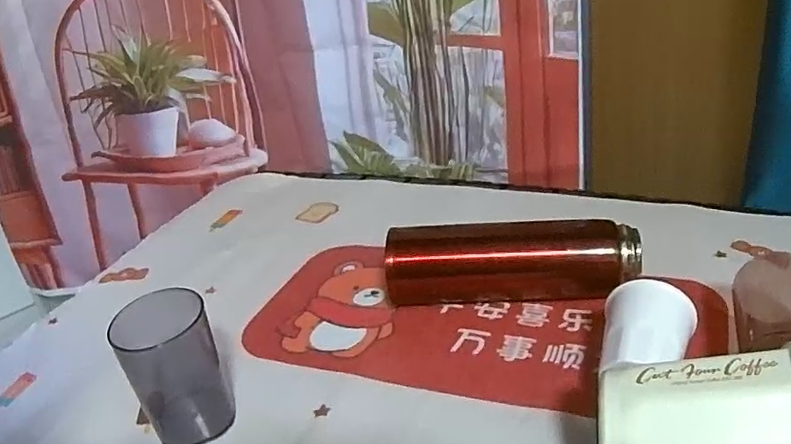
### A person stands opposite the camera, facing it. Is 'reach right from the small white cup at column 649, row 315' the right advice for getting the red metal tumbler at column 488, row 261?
yes

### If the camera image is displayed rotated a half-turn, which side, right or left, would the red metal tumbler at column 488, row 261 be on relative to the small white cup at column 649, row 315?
right

